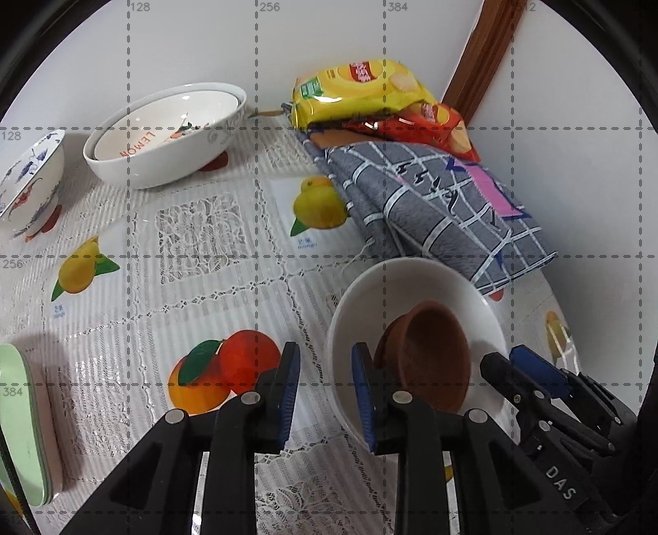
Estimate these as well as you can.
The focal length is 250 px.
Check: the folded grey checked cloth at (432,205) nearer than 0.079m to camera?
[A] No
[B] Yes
[A]
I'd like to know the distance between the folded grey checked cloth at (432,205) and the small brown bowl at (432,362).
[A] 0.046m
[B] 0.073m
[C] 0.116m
[C]
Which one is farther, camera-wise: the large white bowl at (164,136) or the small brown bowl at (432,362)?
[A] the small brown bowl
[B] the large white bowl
[B]
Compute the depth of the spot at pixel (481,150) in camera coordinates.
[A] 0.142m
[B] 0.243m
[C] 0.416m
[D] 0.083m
[C]
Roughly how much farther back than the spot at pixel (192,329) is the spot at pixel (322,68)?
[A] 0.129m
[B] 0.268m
[A]
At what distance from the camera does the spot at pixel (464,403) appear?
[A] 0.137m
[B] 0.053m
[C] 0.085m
[A]
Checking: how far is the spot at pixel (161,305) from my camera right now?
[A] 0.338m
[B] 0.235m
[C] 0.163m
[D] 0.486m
[C]
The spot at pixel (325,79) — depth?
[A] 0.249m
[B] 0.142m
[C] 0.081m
[A]
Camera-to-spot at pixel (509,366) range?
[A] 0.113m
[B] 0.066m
[A]
